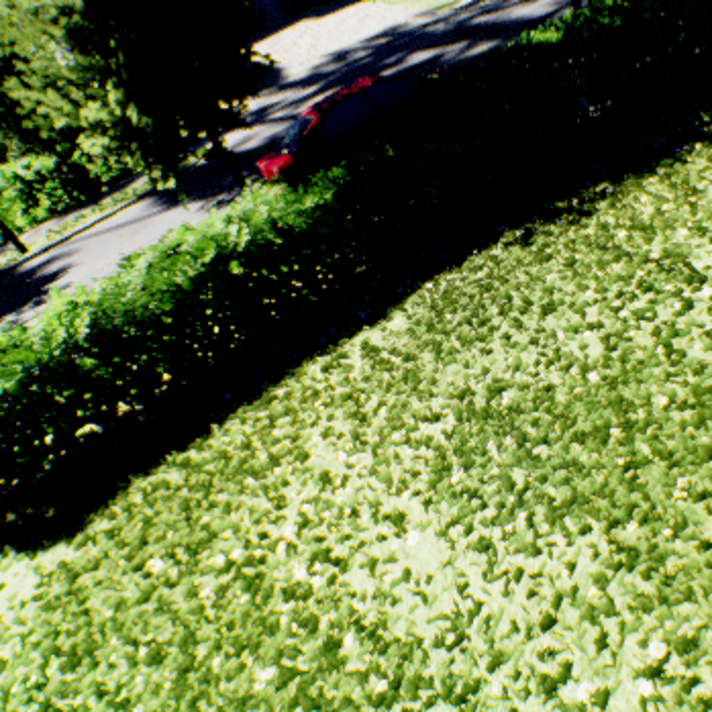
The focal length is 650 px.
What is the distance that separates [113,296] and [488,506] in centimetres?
535

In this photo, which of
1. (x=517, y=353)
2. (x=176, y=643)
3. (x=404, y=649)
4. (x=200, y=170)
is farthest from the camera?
(x=200, y=170)

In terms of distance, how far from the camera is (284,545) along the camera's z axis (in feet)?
17.5

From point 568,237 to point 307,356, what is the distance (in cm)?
343

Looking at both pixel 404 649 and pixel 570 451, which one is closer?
pixel 404 649

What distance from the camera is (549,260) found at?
274 inches

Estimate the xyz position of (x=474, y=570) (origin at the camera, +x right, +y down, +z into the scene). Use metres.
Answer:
(0.77, 1.33, 4.13)

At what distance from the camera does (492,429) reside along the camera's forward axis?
16.4ft

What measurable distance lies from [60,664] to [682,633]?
4.71m

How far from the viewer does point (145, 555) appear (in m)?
6.36

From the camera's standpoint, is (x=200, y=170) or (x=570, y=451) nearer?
(x=570, y=451)

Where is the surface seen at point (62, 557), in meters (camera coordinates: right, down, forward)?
(-2.87, 2.01, 7.49)

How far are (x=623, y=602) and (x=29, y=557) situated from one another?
6.53 meters

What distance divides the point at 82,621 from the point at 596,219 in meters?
6.34

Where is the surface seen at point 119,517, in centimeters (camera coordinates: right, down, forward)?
(-228, 158, 729)

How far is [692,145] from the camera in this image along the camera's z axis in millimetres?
7301

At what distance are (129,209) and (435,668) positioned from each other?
59.9 ft

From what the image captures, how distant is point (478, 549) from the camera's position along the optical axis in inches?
167

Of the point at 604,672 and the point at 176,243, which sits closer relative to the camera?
the point at 604,672

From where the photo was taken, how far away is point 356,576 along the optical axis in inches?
184

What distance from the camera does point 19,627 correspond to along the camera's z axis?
6.83 m

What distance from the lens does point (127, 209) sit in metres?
19.8

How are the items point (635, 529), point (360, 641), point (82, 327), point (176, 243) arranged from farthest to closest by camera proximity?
point (176, 243) > point (82, 327) > point (360, 641) > point (635, 529)
